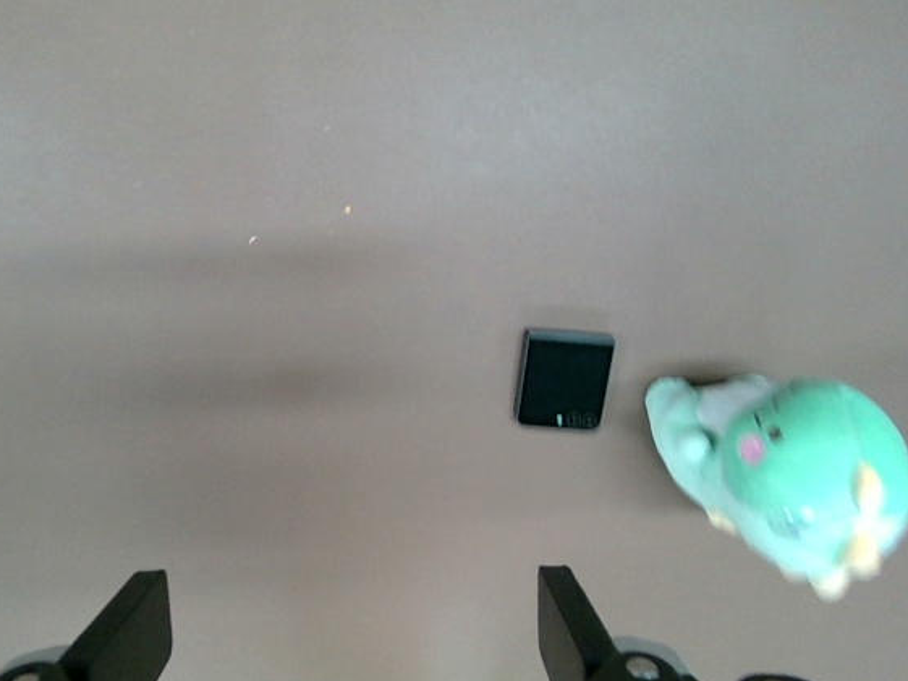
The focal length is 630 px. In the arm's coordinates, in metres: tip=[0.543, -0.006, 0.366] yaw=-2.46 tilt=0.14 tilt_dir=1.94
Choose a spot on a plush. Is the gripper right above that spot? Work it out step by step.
Plush: pixel (797, 466)
Spot straight below the gripper: (397, 313)
Gap right in the picture ≈ 0.245 m
Gap up in the picture ≈ -0.063 m
Picture right, in the arm's axes = (cos(yaw), sin(yaw)) = (cos(-2.46), sin(-2.46)) = (-0.777, -0.630)
Picture up, in the arm's axes = (-sin(yaw), cos(yaw)) = (0.630, -0.777)
Move = gap right · picture right + gap up · picture up = 0.245 · (-0.777, -0.630) + (-0.063) · (0.630, -0.777) = (-0.230, -0.105) m
New position = tip + move = (0.543, -0.006) + (-0.230, -0.105) = (0.313, -0.111) m
Distance to move = √((-0.230)² + (-0.105)²) = 0.253 m
Lined up (within 0.02 m)? 0.253 ≥ 0.02, so no
